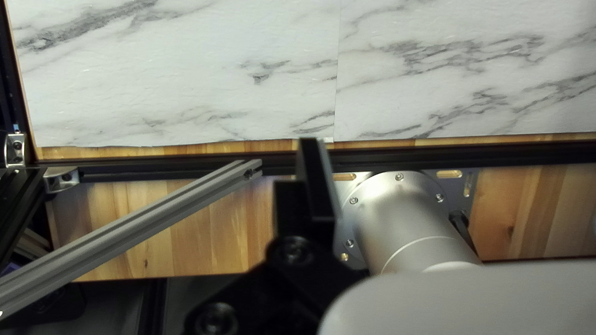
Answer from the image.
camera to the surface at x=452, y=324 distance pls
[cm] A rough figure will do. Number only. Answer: 7
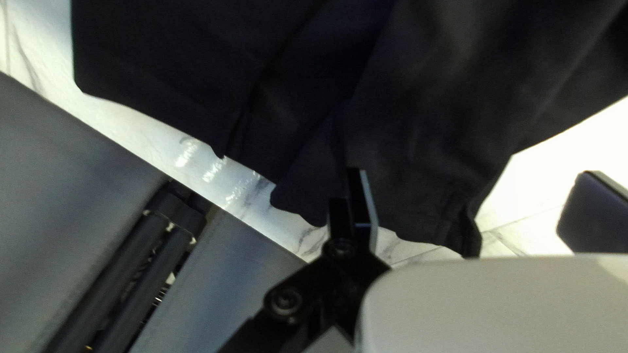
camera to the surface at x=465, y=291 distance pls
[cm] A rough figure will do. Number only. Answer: 7
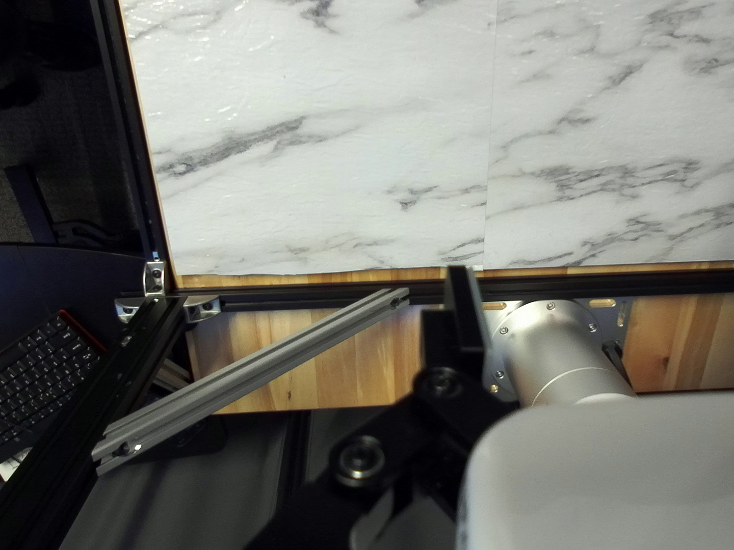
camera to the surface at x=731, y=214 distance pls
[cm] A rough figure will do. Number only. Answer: 52
